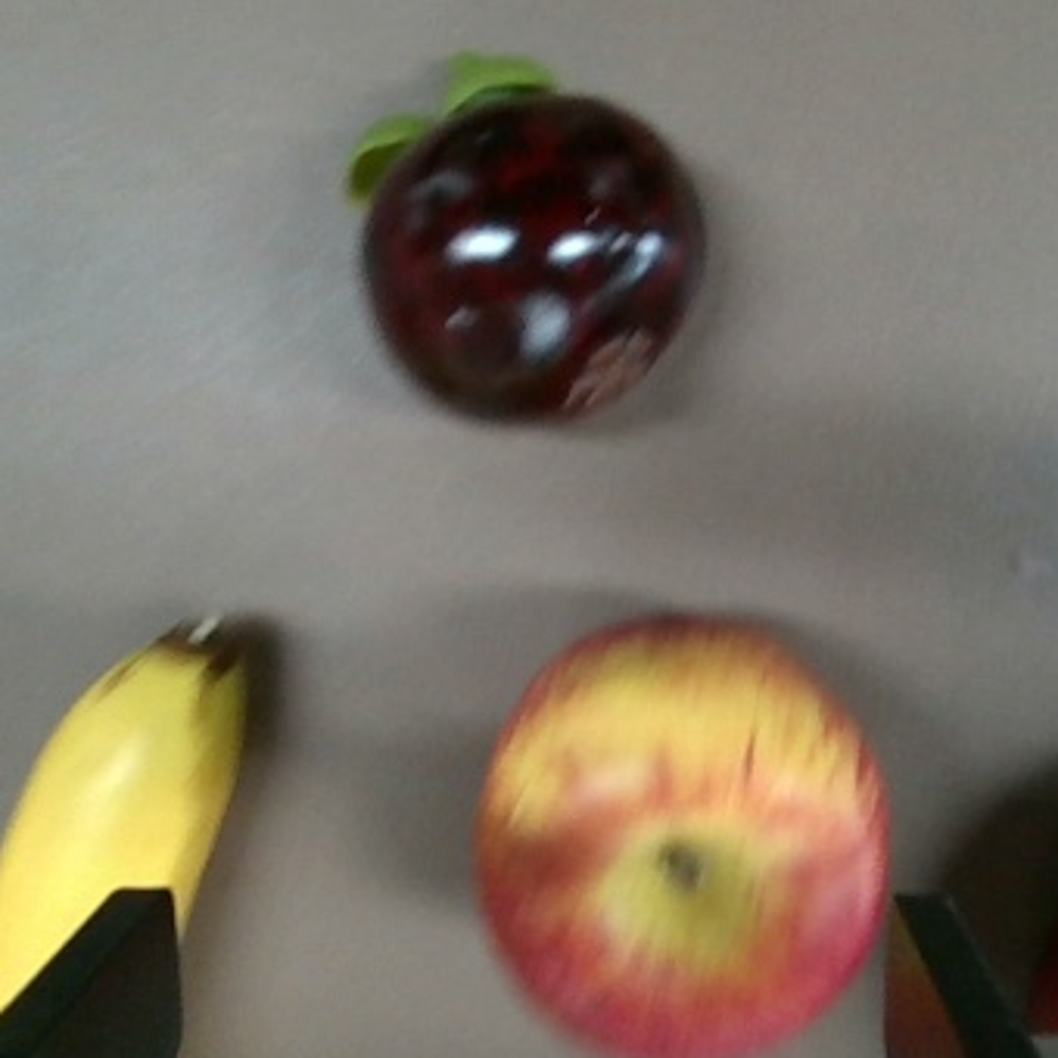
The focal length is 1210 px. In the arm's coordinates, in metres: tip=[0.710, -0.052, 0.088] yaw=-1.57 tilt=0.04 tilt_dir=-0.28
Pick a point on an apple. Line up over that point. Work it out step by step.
Apple: at (683, 801)
Spot straight below the gripper: (541, 887)
Offset right in the picture ≈ 0.023 m
Offset up in the picture ≈ 0.014 m
Picture right, in the arm's axes = (cos(yaw), sin(yaw)) = (cos(-1.57), sin(-1.57)) = (0.001, -1.000)
Picture up, in the arm's axes = (-sin(yaw), cos(yaw)) = (1.000, 0.001)
Move = offset right × picture right + offset up × picture up = 0.023 × (0.001, -1.000) + 0.014 × (1.000, 0.001) = (0.014, -0.023) m
Goal = tip + move = (0.710, -0.052) + (0.014, -0.023) = (0.724, -0.075) m
Distance to move = √(0.014² + (-0.023)²) = 0.027 m
Already lined up (within 0.02 m)? 0.027 ≥ 0.02, so no
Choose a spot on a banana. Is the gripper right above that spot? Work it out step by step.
Banana: at (132, 785)
Spot straight below the gripper: (541, 887)
Offset right in the picture ≈ -0.076 m
Offset up in the picture ≈ 0.010 m
Picture right, in the arm's axes = (cos(yaw), sin(yaw)) = (cos(-1.57), sin(-1.57)) = (0.001, -1.000)
Picture up, in the arm's axes = (-sin(yaw), cos(yaw)) = (1.000, 0.001)
Move = offset right × picture right + offset up × picture up = -0.076 × (0.001, -1.000) + 0.010 × (1.000, 0.001) = (0.010, 0.076) m
Goal = tip + move = (0.710, -0.052) + (0.010, 0.076) = (0.720, 0.024) m
Distance to move = √(0.010² + 0.076²) = 0.077 m
Lined up (within 0.02 m)? 0.077 ≥ 0.02, so no
